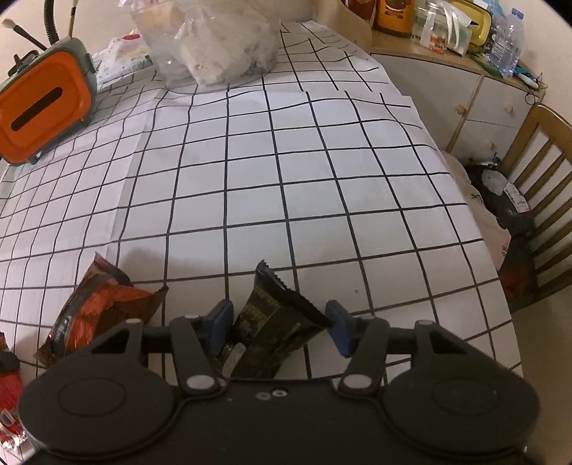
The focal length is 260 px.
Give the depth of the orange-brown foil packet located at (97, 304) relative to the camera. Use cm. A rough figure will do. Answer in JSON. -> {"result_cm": 13}
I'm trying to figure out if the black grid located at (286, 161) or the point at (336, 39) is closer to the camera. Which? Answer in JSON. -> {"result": "black grid located at (286, 161)"}
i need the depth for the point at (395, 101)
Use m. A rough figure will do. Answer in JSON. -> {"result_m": 0.28}
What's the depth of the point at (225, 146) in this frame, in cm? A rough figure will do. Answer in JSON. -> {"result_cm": 25}
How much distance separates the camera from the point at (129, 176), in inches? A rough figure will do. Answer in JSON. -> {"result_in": 9}
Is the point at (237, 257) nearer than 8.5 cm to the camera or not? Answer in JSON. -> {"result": false}
